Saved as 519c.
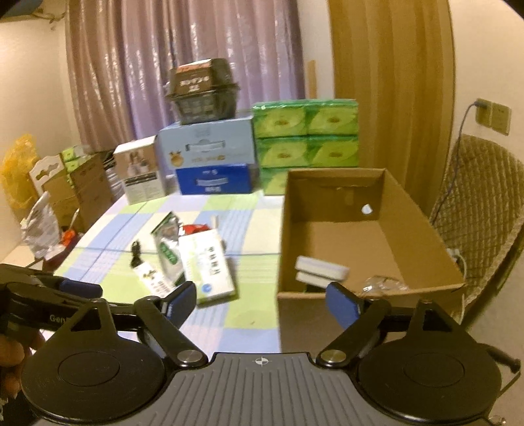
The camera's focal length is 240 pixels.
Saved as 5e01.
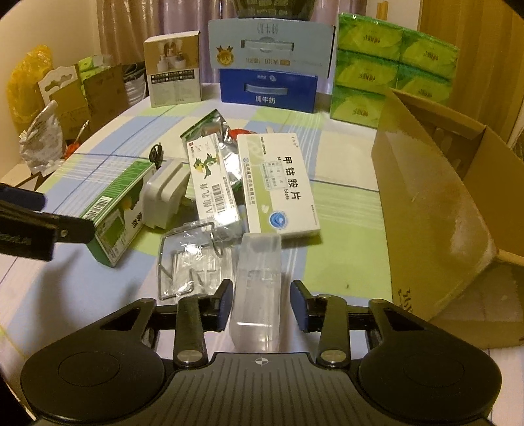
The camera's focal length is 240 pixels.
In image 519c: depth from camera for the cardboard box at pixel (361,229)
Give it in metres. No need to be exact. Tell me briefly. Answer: 0.52 meters or so.
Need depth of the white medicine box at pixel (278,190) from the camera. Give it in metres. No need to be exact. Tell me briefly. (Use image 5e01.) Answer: Around 0.25 meters.
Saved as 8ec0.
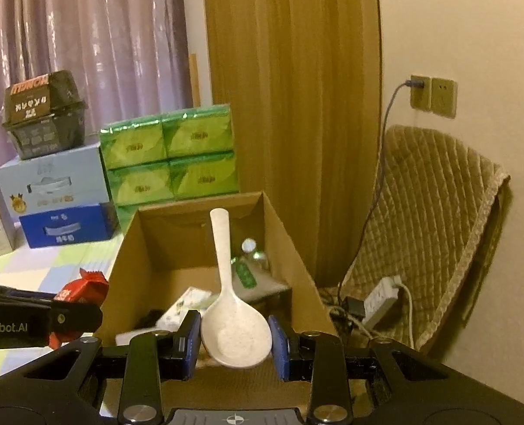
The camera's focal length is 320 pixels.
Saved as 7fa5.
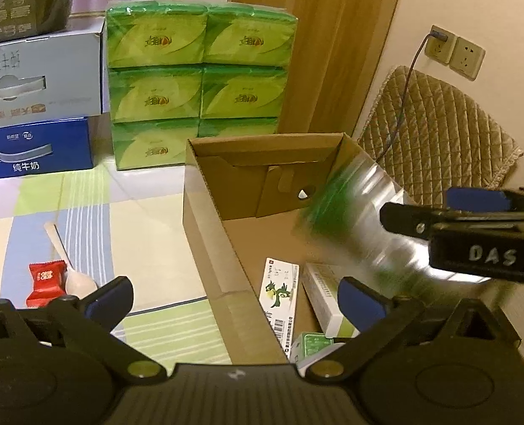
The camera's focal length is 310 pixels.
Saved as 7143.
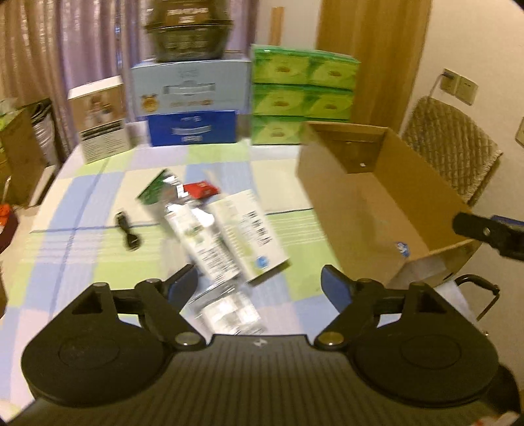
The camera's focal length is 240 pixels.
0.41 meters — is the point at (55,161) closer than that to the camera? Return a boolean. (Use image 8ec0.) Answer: False
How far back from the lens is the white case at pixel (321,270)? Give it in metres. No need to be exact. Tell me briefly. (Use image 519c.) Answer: About 0.28 meters from the camera.
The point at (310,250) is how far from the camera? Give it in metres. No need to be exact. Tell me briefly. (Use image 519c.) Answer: 0.48 meters.
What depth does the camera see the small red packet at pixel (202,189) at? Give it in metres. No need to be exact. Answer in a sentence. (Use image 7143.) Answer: It's roughly 0.43 meters from the lens.
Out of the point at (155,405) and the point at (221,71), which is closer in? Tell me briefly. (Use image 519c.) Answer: The point at (155,405), by the look of it.
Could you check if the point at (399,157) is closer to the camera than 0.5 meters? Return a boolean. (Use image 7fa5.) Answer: False
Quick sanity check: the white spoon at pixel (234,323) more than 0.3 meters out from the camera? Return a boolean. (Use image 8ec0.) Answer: False
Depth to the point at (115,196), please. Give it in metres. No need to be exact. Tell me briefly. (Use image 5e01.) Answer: Roughly 0.22 meters.
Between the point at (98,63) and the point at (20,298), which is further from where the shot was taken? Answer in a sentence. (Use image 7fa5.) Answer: The point at (98,63) is the more distant one.
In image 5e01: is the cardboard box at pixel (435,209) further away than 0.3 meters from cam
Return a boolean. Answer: False
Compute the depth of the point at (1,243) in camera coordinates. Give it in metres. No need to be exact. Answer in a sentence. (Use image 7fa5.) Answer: It's roughly 0.30 meters from the lens.
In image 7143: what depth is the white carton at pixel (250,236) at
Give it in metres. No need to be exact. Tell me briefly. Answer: Around 0.34 meters.
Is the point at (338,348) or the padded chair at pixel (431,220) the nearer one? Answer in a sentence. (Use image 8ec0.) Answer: The point at (338,348) is in front.
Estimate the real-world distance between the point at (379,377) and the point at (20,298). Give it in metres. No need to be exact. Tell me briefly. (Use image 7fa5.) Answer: About 0.36 meters, straight-line.
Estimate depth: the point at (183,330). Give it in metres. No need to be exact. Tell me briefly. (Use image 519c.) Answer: About 0.34 meters from the camera.
